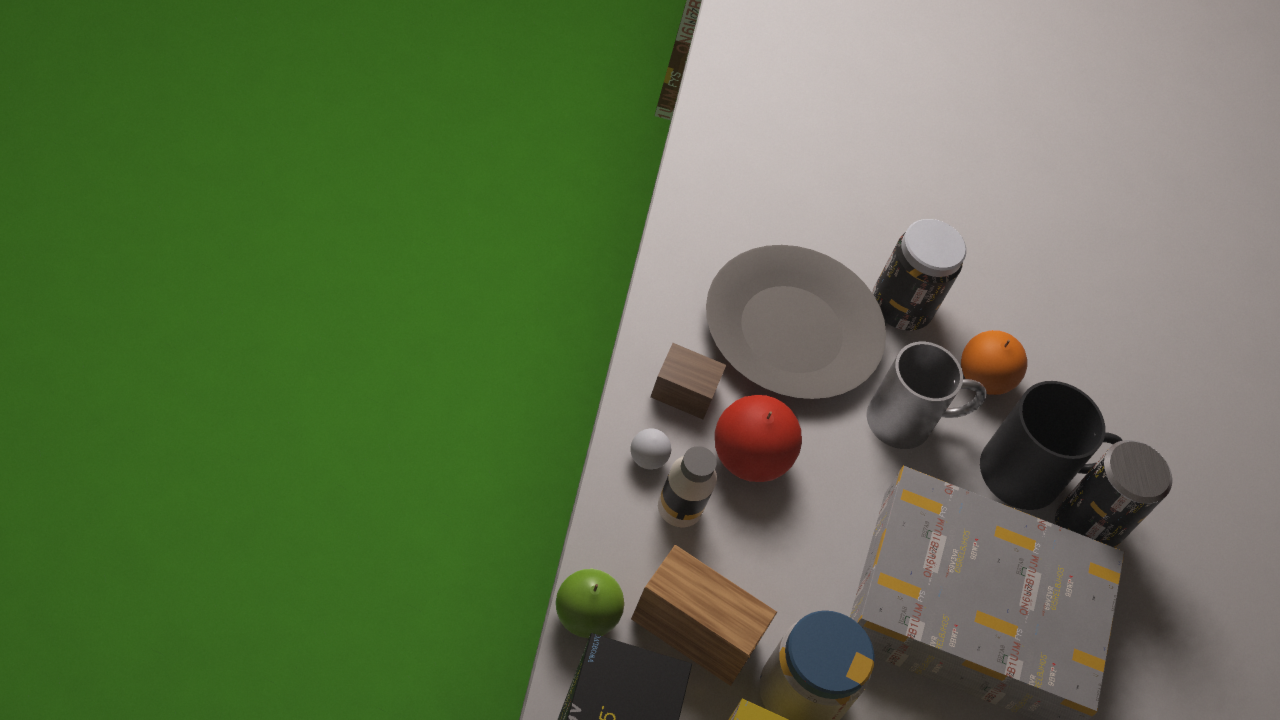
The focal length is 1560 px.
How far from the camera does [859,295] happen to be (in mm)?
1618

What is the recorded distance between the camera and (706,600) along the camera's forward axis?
1340 millimetres

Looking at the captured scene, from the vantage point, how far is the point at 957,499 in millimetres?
1455

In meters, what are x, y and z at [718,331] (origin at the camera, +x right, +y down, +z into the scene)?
(0.078, -0.028, 1.559)

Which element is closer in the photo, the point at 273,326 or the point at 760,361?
the point at 760,361

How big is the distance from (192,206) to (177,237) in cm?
7.1

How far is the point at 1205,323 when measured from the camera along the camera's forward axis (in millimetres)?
1705

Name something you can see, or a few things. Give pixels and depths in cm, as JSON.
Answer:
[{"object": "can", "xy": [1116, 493], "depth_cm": 142.2}]

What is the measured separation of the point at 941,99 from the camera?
181.9 centimetres

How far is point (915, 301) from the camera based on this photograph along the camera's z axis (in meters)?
1.576

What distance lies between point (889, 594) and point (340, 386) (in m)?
1.383

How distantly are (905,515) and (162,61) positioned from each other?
1.941m

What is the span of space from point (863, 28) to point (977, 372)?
0.510 metres

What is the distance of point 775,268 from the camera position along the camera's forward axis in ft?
5.328

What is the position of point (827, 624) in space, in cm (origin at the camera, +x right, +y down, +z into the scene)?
(15.8, 22.3, 131.8)

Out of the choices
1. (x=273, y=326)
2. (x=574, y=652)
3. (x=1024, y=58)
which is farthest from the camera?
(x=273, y=326)

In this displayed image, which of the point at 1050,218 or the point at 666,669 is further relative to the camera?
the point at 1050,218

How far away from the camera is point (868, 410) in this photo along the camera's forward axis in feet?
5.100
